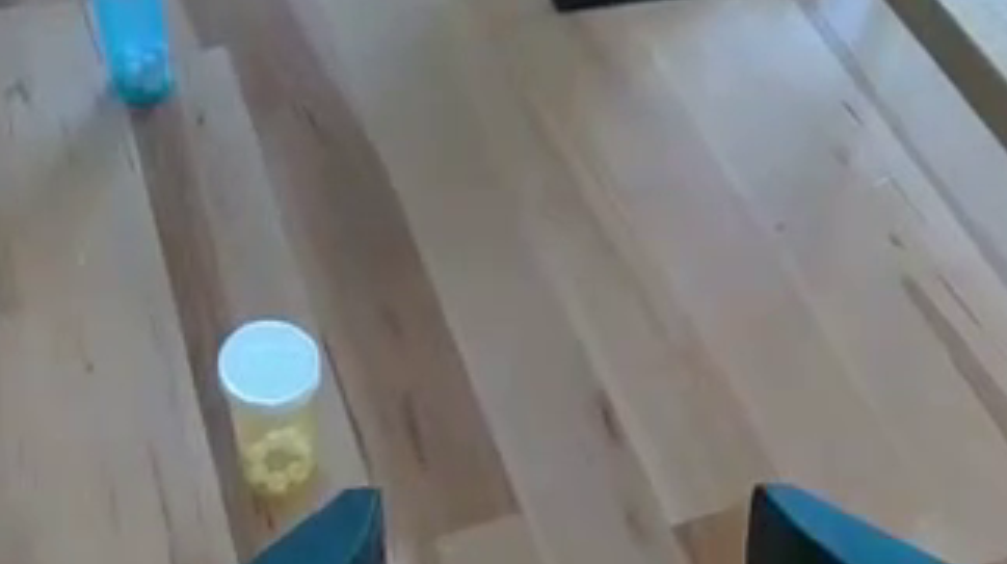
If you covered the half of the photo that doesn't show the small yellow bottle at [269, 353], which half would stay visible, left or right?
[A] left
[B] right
[A]
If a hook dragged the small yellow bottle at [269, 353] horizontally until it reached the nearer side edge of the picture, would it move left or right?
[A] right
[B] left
[B]
